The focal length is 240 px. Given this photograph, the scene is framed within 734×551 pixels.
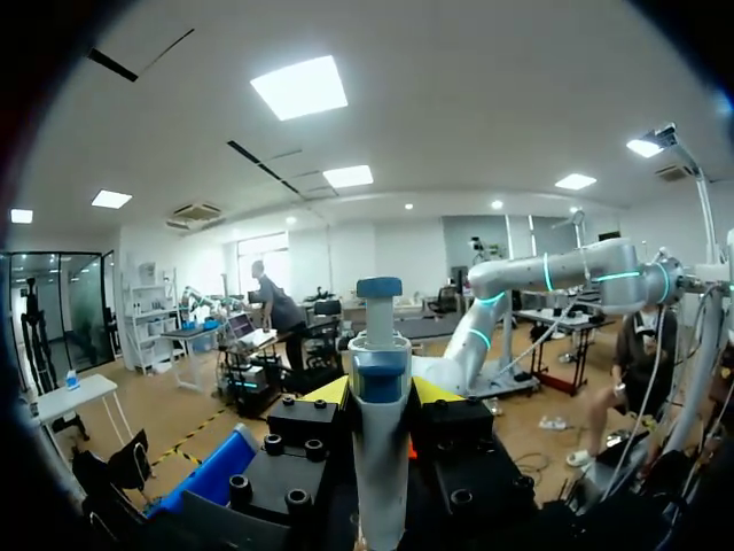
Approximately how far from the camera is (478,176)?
3.261 m

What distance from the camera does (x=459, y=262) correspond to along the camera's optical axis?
5.407m

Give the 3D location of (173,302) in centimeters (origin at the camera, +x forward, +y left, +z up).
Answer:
(349.0, 399.4, -29.4)

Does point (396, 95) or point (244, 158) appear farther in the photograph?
point (244, 158)

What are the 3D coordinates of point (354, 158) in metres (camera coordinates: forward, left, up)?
(2.600, 0.284, 1.523)

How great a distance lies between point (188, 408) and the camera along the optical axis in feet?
5.977

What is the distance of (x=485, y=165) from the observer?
2.847m

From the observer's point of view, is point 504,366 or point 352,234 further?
point 352,234

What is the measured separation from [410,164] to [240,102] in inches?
87.46

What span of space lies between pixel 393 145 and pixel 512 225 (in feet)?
14.306

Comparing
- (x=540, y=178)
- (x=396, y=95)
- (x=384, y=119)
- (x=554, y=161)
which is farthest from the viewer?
(x=540, y=178)

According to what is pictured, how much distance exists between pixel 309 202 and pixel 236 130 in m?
2.316

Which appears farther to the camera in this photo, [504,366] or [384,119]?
[504,366]

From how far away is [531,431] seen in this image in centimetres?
138.0

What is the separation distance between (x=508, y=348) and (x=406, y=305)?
183.6cm

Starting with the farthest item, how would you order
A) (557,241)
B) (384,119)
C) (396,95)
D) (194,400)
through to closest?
(557,241) → (194,400) → (384,119) → (396,95)

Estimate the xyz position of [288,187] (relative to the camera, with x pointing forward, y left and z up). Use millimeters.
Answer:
(3161, 1315, 1448)

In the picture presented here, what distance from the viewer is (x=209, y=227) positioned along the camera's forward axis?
381.5cm

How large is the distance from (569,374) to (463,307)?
3.054 meters

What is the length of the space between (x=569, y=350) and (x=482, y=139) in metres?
3.140

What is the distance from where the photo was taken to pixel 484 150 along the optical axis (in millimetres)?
2423

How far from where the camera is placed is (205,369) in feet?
10.008

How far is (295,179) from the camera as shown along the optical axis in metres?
2.932
